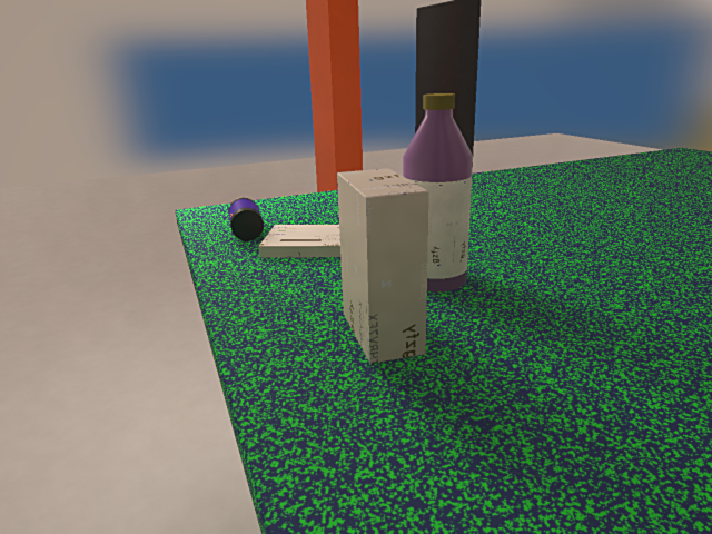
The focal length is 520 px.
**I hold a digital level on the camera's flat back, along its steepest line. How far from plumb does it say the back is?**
22°

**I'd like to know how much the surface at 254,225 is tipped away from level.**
90°

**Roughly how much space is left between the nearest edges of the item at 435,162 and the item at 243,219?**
22.9 cm

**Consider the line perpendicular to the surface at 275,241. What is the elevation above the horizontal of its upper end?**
88°

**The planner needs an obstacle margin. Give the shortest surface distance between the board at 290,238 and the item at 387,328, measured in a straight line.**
14.9 cm

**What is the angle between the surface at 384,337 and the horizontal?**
90°

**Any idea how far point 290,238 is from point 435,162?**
24.8 cm

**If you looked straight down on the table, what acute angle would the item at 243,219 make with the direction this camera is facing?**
15°

